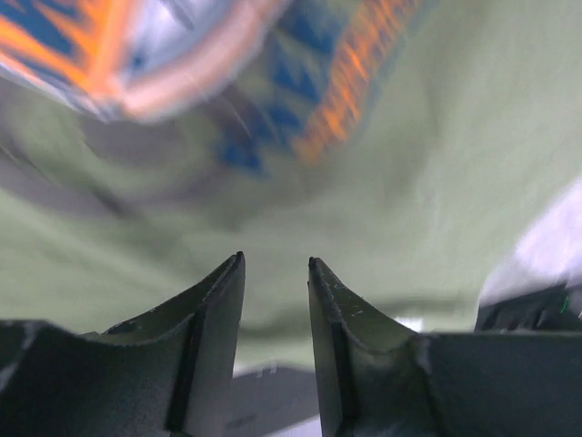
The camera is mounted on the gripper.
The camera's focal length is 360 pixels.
So which is further, pixel <496, 321> or pixel <88, 248>?
Answer:
Pixel <496, 321> is further.
Q: distance between pixel <88, 248> and pixel <279, 157> in inches? Round it.
Answer:
Best guess: 4 inches.
Work out how far pixel <562, 20> is from the camera's viewpoint. [inches] Round it.
Answer:
Its depth is about 7 inches.
What's the distance to pixel <75, 153> from the camera position in inches? Round it.
Answer:
Approximately 5 inches.
Which one's nearer, pixel <309, 353> or pixel <368, 37>?
Answer:
Pixel <368, 37>.
Give me the range from the camera to pixel <279, 157>. [inches] Round it.
Answer:
Roughly 6 inches from the viewpoint.
Can you measure pixel <496, 321> to pixel <75, 153> in inches? Round it.
Answer:
The distance is about 16 inches.
